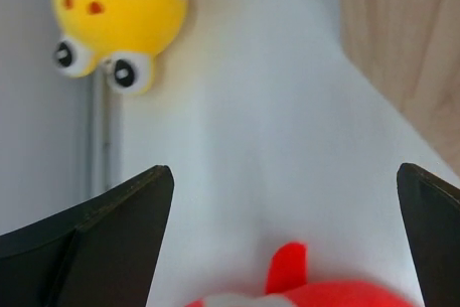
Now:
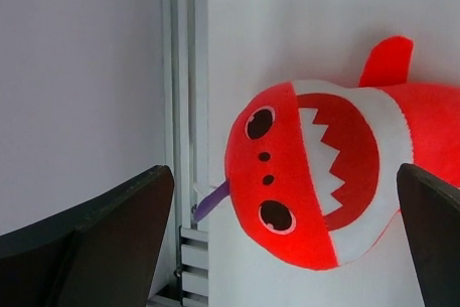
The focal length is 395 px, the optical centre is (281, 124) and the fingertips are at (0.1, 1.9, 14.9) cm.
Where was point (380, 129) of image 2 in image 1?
out of view
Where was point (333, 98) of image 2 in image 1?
out of view
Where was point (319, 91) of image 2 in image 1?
[228, 306]
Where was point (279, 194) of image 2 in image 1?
out of view
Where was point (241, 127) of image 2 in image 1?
out of view
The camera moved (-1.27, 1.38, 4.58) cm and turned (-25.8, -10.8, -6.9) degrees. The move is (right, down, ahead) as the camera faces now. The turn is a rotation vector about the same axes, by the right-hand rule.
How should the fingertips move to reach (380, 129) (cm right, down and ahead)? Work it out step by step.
Match in image 1: out of view, so can't triangulate
Depth by eye ≈ 21.5 cm
Right of the camera = (x - centre x) * depth / focal length = (380 - 281) * 21.5 / 395 = 5.4 cm
Down from the camera = (y - centre y) * depth / focal length = (129 - 124) * 21.5 / 395 = 0.3 cm
Offset = (right, down, depth) - fingertips = (5.4, 0.3, 21.5) - (0.1, 1.9, 14.9) = (5.3, -1.6, 6.6) cm
Between the fingers? no
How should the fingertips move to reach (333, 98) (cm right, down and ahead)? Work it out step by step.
Match in image 1: out of view, so can't triangulate
Depth by eye ≈ 23.2 cm
Right of the camera = (x - centre x) * depth / focal length = (333 - 281) * 23.2 / 395 = 3.1 cm
Down from the camera = (y - centre y) * depth / focal length = (98 - 124) * 23.2 / 395 = -1.5 cm
Offset = (right, down, depth) - fingertips = (3.1, -1.5, 23.2) - (0.1, 1.9, 14.9) = (3.0, -3.4, 8.3) cm
Between the fingers? no
